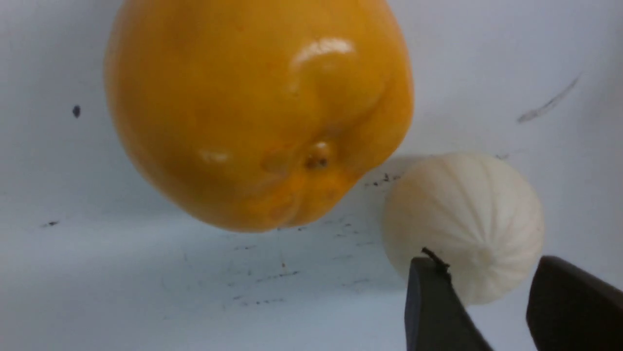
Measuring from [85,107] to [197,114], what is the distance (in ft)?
0.317

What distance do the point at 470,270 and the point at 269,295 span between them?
0.081m

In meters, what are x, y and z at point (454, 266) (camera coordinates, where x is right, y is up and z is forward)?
(0.042, -0.026, 0.132)

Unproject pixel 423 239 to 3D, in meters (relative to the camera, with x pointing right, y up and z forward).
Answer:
(0.033, -0.018, 0.133)

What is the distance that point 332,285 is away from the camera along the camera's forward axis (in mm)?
175

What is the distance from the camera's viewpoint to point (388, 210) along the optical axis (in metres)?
0.147

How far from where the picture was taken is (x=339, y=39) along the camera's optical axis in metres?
0.100

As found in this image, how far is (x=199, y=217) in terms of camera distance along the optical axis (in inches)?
4.57

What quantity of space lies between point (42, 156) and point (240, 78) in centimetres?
12.2

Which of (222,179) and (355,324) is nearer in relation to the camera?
(222,179)

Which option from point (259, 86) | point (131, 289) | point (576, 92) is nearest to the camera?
point (259, 86)

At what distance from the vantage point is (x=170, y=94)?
0.327ft

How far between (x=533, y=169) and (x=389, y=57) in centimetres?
8.8

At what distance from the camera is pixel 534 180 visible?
0.538ft

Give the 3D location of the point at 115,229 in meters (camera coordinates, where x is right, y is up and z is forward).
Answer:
(-0.080, -0.020, 0.177)

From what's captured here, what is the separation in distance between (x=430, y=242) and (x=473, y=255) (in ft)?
0.041

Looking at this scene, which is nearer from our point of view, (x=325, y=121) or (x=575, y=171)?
(x=325, y=121)

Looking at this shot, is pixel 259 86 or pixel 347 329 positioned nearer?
pixel 259 86

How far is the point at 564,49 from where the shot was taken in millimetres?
157

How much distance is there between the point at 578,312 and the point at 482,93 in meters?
0.090

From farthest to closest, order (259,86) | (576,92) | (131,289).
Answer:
(131,289) > (576,92) > (259,86)

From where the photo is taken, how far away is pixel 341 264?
0.568 feet

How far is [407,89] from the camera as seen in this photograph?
119 mm
